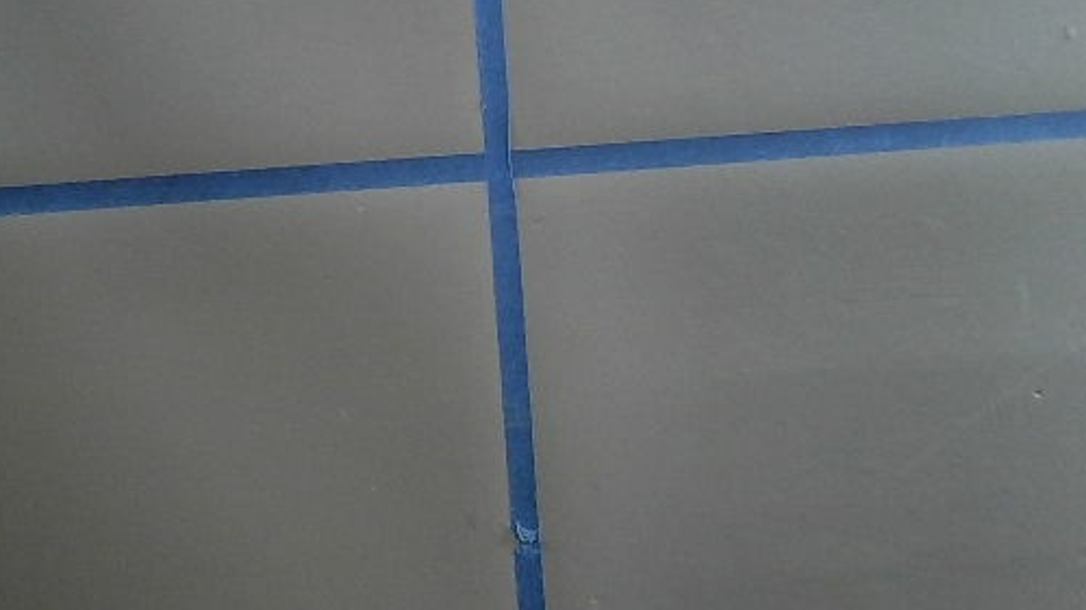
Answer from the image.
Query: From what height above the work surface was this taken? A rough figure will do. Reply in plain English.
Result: It's 359 mm up.
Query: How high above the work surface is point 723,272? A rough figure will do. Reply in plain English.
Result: It's 0 mm up.
